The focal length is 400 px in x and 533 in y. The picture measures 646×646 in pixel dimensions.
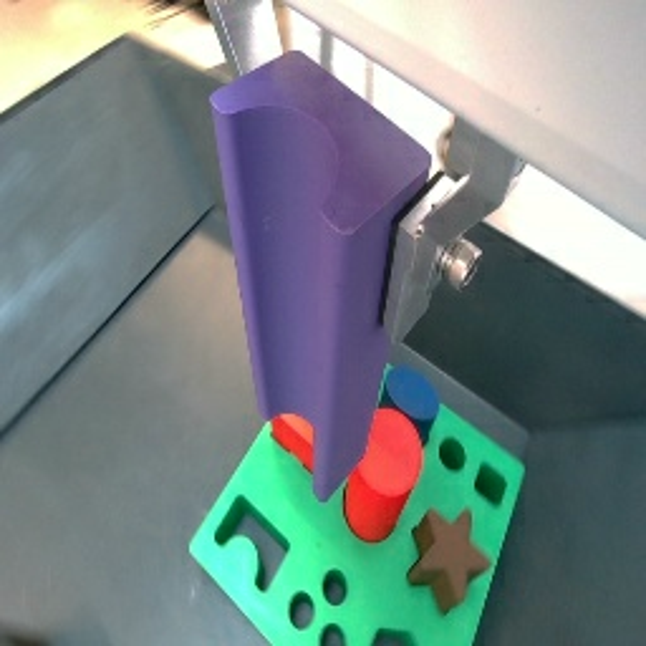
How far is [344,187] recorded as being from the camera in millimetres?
105

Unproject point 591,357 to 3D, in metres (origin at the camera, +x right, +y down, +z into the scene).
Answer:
(0.262, 0.024, 0.370)

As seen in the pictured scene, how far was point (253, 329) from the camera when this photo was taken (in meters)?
0.180

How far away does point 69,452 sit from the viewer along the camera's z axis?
43.5cm

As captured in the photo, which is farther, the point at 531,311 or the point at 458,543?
the point at 531,311

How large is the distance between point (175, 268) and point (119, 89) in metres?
0.197

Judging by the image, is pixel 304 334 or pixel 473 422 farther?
pixel 473 422

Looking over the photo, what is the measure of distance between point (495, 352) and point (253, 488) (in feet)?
0.906

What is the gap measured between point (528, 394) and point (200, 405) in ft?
1.212

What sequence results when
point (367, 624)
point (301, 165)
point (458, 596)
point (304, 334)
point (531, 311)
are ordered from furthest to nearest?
1. point (531, 311)
2. point (367, 624)
3. point (458, 596)
4. point (304, 334)
5. point (301, 165)

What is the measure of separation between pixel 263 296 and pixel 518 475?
32.5 cm

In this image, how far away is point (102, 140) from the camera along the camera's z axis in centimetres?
51.9

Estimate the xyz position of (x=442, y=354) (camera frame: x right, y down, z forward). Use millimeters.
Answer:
(152, 28, 470)

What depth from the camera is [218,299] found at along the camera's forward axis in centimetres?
53.0

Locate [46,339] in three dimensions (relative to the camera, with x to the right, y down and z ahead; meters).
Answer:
(-0.323, 0.015, 0.468)

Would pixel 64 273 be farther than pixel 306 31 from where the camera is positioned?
Yes

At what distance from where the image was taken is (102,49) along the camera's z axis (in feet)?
1.740

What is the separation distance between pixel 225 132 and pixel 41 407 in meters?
0.463

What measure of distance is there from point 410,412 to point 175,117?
45.0 centimetres

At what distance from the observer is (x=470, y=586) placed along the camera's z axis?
1.096ft

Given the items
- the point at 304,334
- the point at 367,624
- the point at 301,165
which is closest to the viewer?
the point at 301,165

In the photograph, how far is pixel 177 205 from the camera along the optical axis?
571mm

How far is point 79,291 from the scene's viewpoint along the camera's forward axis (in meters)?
0.491
